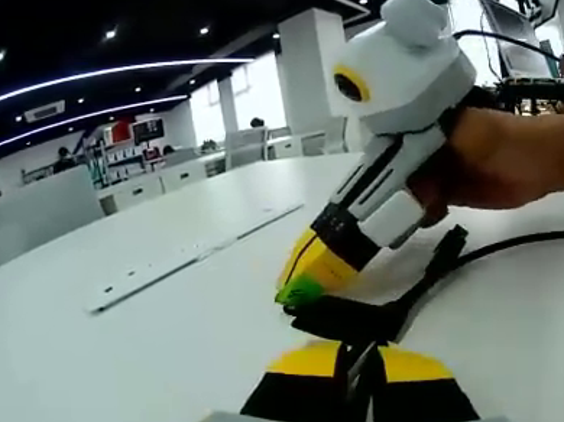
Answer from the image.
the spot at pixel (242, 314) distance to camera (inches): 7.7
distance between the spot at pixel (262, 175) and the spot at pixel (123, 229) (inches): 15.1
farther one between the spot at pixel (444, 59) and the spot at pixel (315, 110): spot at pixel (315, 110)
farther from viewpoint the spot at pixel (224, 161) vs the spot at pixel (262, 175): spot at pixel (224, 161)
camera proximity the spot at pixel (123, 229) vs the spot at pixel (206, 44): spot at pixel (123, 229)
